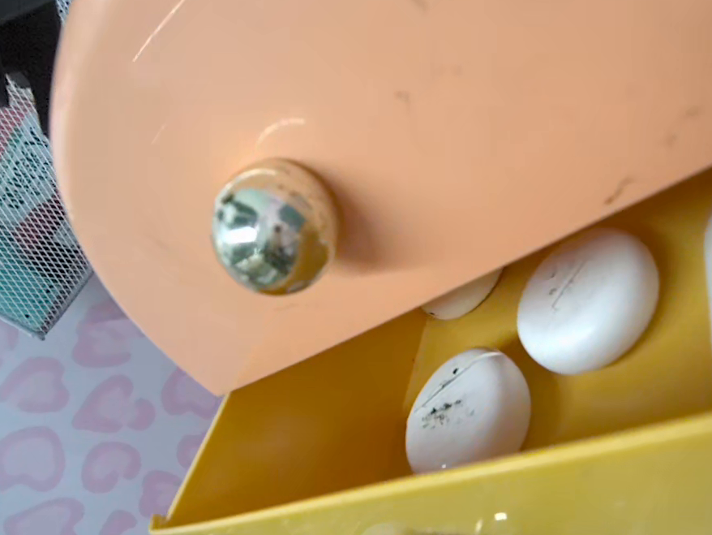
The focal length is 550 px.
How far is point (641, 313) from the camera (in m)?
0.16
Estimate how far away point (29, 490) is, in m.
0.60
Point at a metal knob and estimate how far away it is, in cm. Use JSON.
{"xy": [275, 210], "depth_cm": 9.3}
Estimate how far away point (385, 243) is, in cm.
10.4
